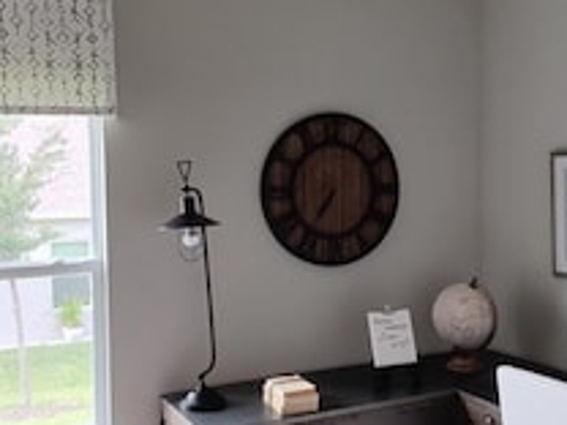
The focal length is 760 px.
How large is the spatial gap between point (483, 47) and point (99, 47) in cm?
193

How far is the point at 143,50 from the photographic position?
3.14 m

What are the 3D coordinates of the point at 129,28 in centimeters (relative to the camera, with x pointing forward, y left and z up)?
(312, 62, 75)

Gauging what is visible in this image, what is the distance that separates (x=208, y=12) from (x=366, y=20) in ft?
2.58

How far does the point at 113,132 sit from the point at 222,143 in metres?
0.47

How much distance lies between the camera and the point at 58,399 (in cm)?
317

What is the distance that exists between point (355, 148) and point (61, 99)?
1352mm

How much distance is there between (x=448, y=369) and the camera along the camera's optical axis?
3.46m

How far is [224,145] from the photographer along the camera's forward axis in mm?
3307

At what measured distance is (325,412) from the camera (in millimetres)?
2937

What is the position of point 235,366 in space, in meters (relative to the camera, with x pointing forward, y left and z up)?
(3.36, 0.20, -0.68)

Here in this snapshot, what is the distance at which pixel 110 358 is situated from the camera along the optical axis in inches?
124

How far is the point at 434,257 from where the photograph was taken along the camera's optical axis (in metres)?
3.81

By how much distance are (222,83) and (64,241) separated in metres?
0.94

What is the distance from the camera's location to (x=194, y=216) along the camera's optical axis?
2901 millimetres

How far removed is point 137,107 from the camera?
3140mm

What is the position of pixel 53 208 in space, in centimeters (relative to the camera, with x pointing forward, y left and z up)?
(313, 93, 2)

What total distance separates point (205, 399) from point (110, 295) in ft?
1.88
